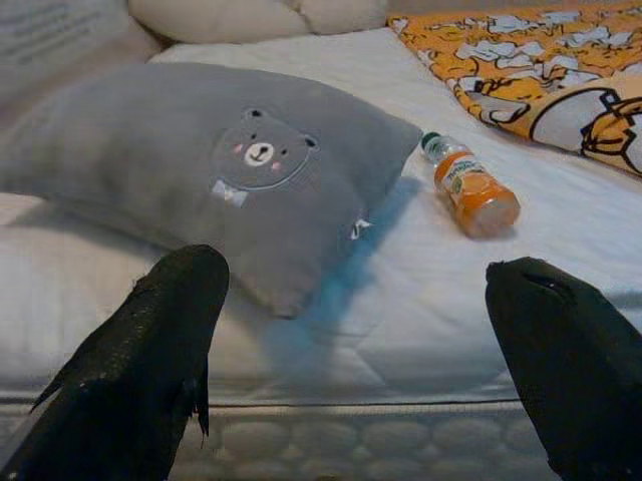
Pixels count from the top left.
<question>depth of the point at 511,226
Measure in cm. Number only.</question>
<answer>43.4</answer>
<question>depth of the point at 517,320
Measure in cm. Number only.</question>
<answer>8.9</answer>
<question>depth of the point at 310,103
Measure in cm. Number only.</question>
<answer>37.6</answer>
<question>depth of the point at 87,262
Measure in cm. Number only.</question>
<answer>44.9</answer>
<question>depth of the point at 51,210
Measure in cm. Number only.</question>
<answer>51.1</answer>
